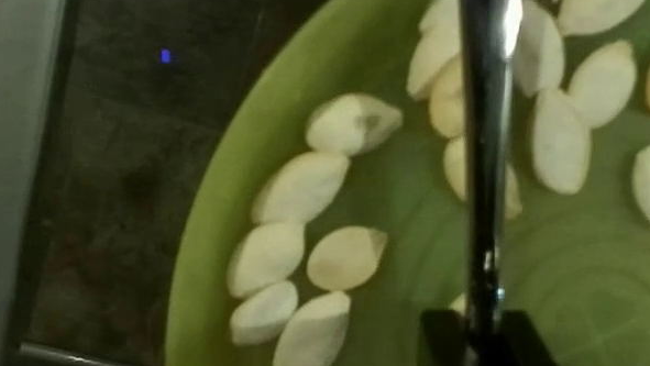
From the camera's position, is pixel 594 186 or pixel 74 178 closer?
pixel 594 186

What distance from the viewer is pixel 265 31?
88.5 centimetres

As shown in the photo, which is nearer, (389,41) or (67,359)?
(389,41)

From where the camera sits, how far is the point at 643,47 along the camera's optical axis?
0.540 ft

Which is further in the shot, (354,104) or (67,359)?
(67,359)

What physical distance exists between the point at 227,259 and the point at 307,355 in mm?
27

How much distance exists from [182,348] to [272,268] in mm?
24

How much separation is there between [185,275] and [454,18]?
7.1 cm

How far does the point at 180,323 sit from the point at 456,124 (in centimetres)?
6.7

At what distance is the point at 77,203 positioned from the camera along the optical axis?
0.895 metres

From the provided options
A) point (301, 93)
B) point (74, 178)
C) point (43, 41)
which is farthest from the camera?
point (74, 178)

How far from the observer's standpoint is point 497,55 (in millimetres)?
143

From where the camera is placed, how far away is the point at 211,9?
34.55 inches

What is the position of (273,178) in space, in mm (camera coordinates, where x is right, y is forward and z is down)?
(-10, 161, -1)

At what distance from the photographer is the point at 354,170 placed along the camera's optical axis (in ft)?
0.538

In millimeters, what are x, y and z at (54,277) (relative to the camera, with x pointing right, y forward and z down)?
(-304, 904, 107)

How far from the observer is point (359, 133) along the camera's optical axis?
0.528ft

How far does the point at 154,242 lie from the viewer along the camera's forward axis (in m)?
0.909

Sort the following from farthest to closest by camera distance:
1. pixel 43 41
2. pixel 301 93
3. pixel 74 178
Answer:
1. pixel 74 178
2. pixel 43 41
3. pixel 301 93

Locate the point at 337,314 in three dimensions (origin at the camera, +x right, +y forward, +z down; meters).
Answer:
(0.003, 0.168, 0.028)

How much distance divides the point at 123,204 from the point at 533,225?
0.779 metres

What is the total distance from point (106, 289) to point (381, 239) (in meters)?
0.798

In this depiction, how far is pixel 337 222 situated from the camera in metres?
0.165
